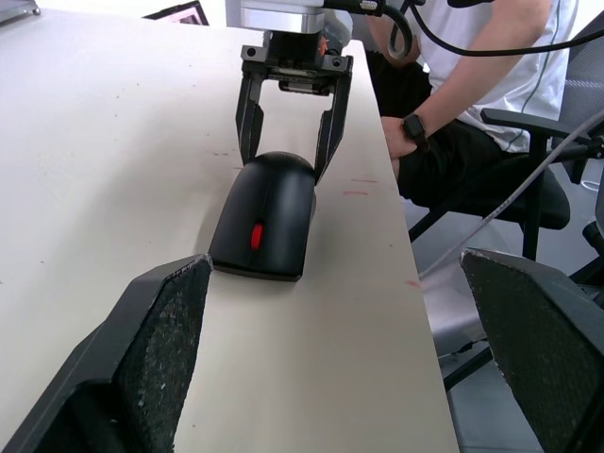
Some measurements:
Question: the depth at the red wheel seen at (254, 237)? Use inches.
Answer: 8.6

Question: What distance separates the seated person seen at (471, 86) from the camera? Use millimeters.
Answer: 742

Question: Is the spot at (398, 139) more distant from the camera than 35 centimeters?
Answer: Yes

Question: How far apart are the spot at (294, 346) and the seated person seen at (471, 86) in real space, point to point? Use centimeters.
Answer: 74.2

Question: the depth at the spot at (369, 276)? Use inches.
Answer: 8.9

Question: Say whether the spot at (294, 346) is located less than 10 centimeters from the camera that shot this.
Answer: No

